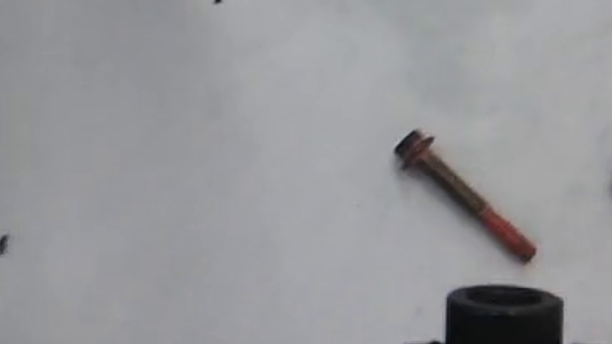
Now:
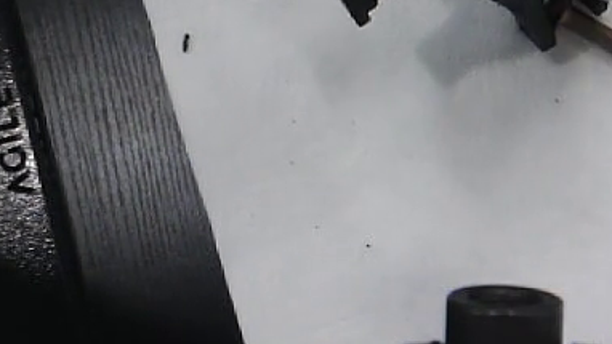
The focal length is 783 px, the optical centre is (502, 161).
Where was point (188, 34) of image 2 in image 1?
[6, 235]
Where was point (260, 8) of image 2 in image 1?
[90, 209]
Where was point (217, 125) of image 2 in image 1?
[25, 342]
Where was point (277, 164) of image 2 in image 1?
out of view
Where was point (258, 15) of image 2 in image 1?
[88, 216]
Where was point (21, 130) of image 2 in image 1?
out of view
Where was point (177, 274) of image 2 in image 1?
out of view
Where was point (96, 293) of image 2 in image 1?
out of view
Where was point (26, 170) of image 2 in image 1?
out of view
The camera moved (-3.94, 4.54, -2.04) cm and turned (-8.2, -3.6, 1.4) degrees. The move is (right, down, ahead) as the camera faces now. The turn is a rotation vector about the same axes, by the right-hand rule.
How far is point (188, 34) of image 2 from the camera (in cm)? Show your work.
In image 1: (6, 235)
Lens distortion: small
With the camera's turn undone = (6, 235) rotated by (8.2, 3.6, -1.4) degrees = (75, 133)
Disparity in x = 75 - 188 = -113 px
Pixels from centre = 75 - 502 = -427 px
Depth = (focal length * move right - pixels from centre * move ahead) / disparity = (783 * (-3.94) - (-427) * (-2.04)) / (-113) = (-3085.02 - 871.08) / (-113) = -3956.1 / (-113) = 35.0 cm
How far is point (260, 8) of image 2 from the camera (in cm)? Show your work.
In image 1: (90, 209)
Lens distortion: small
With the camera's turn undone = (90, 209) rotated by (8.2, 3.6, -1.4) degrees = (151, 106)
Disparity in x = 151 - 260 = -109 px
Pixels from centre = 151 - 502 = -351 px
Depth = (focal length * move right - pixels from centre * move ahead) / disparity = (783 * (-3.94) - (-351) * (-2.04)) / (-109) = (-3085.02 - 716.04) / (-109) = -3801.06 / (-109) = 34.9 cm
